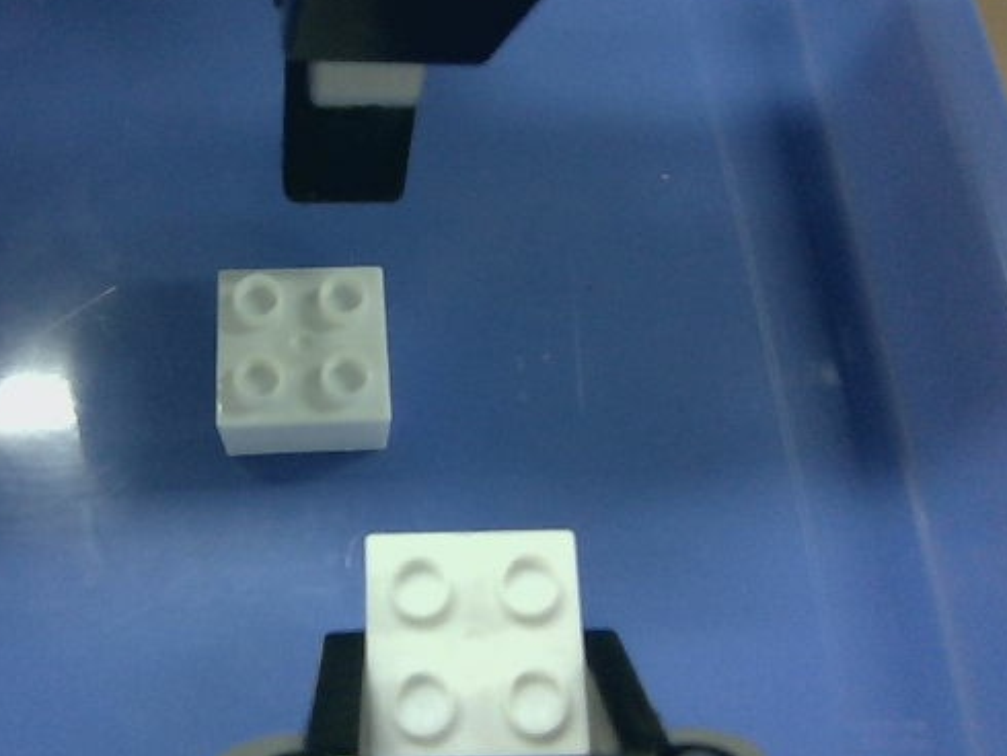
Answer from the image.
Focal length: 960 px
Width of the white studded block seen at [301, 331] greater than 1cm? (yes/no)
yes
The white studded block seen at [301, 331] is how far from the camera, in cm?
18.0cm
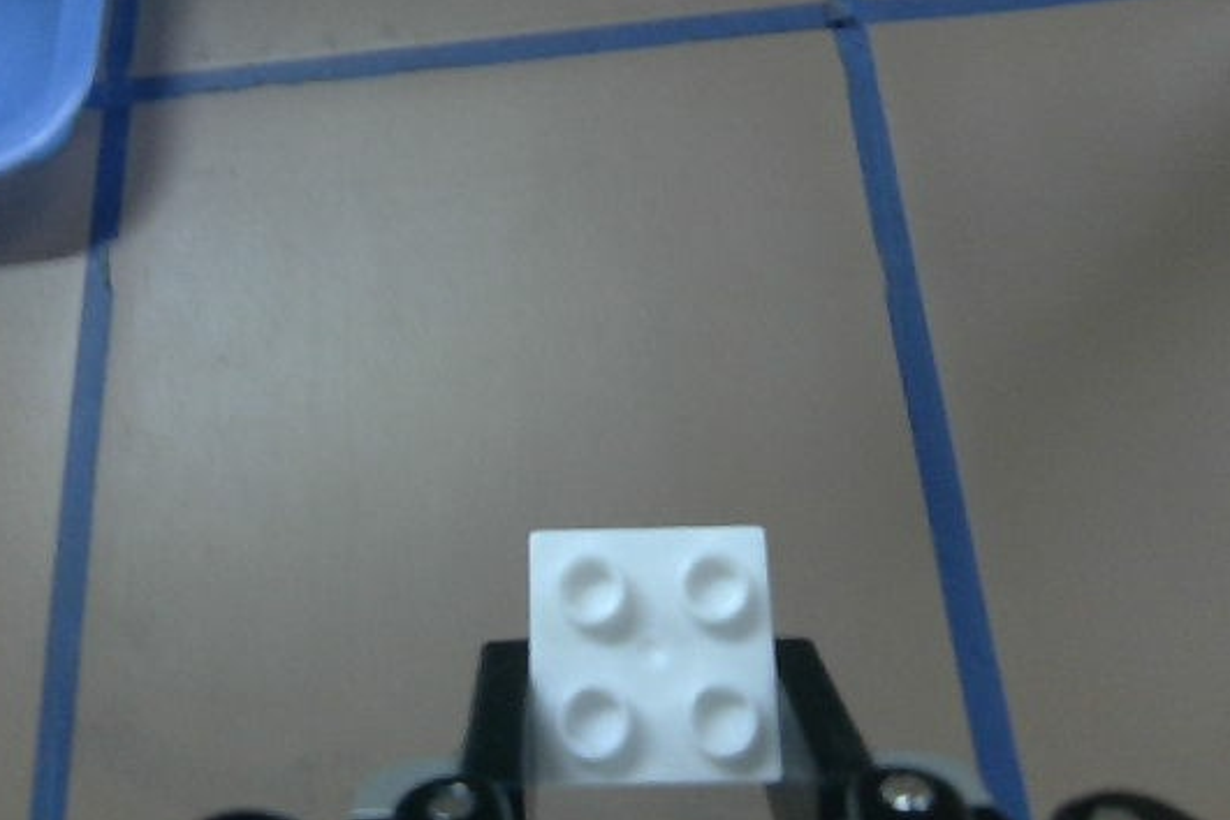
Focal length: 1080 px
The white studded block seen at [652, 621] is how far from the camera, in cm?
14.0cm
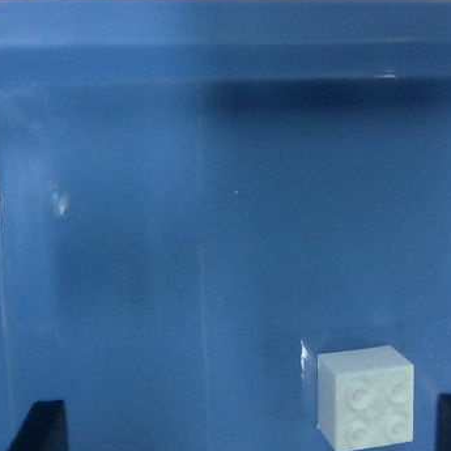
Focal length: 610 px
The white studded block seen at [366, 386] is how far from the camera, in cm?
22.7cm
